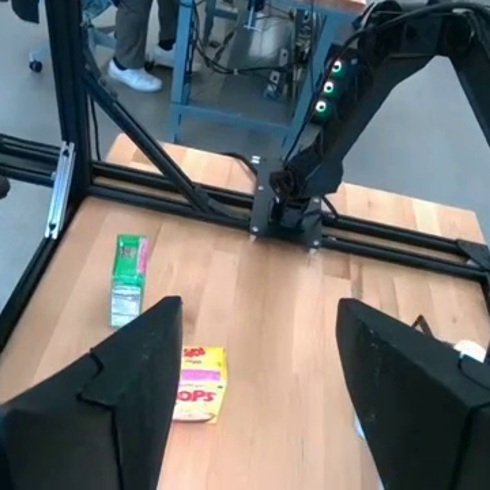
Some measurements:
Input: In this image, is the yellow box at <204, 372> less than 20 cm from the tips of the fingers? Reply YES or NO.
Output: NO
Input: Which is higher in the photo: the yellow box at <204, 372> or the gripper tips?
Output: the gripper tips
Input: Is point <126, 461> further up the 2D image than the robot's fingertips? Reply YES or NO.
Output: NO
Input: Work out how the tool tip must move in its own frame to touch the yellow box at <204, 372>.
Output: 3.0 cm left, 23.4 cm down and 28.9 cm forward
